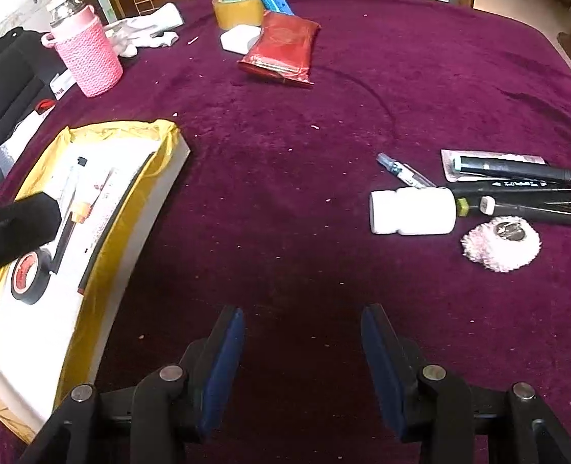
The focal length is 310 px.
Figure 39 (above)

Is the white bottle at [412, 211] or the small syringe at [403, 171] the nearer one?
The white bottle.

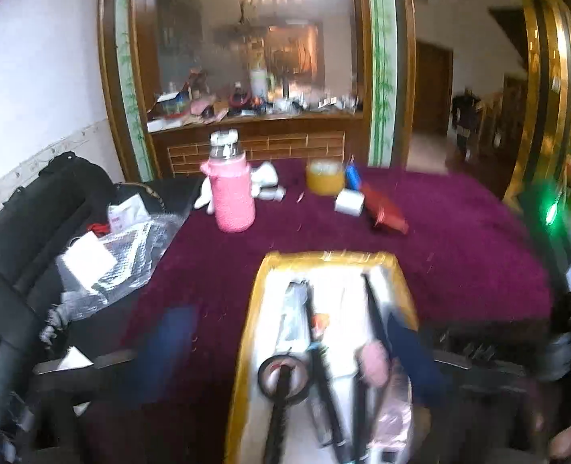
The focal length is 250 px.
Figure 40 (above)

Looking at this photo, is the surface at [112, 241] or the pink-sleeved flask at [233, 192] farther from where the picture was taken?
The surface at [112, 241].

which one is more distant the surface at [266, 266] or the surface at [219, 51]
The surface at [219, 51].

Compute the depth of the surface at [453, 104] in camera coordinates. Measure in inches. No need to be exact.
92 in.

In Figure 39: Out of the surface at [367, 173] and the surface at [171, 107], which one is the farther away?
The surface at [171, 107].

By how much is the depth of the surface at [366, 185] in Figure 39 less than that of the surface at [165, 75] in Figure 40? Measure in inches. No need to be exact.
34 in.

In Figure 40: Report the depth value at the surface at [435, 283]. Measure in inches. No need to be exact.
14 in.

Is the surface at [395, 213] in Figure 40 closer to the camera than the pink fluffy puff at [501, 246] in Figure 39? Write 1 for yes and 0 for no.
0

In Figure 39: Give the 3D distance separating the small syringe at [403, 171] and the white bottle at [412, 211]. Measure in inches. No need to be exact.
2 in.

